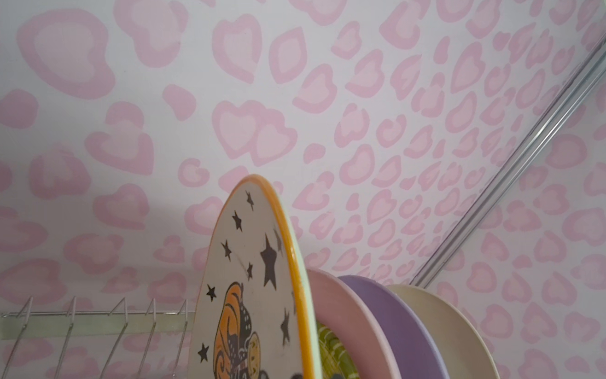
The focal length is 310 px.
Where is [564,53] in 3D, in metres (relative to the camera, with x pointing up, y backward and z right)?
(0.243, -0.593, 0.505)

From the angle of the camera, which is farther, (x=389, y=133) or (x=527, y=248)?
(x=527, y=248)

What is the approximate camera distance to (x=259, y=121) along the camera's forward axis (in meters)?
0.41

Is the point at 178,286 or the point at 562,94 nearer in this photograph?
the point at 178,286

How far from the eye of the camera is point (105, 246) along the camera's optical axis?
403 mm

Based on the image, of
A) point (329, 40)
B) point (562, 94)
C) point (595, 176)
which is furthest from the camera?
point (562, 94)

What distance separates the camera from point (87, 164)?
0.35 meters

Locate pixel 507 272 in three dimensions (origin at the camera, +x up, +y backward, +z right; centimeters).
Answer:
(-18.3, -68.6, 47.8)

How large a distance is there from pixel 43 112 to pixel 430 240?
74.4cm

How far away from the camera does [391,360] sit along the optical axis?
186 millimetres

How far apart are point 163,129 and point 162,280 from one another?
22.6cm

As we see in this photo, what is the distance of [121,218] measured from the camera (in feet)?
1.29

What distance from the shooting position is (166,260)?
0.46 metres

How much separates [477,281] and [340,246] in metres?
0.39

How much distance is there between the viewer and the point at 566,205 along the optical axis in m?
0.63

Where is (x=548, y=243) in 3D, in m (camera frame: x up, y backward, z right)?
(-0.110, -0.639, 0.532)

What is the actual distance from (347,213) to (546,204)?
460 mm

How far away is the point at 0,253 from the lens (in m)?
0.35

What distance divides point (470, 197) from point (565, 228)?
0.19 meters

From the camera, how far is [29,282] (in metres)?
0.38

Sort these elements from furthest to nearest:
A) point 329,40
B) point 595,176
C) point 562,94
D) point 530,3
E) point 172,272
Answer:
point 562,94 > point 595,176 > point 530,3 > point 172,272 > point 329,40

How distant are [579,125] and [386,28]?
0.53 m
